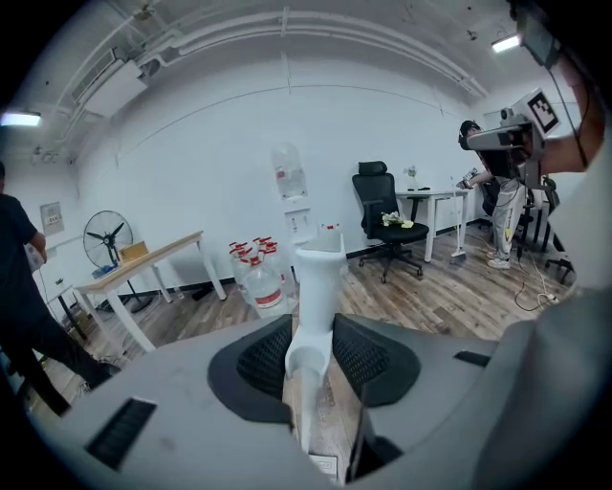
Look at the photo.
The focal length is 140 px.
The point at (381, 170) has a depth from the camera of 1405 millimeters.
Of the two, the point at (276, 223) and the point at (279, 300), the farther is the point at (276, 223).
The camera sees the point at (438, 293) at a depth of 892 millimeters.
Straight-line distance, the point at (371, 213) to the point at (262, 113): 1504 millimeters.
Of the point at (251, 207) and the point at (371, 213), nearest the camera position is the point at (371, 213).
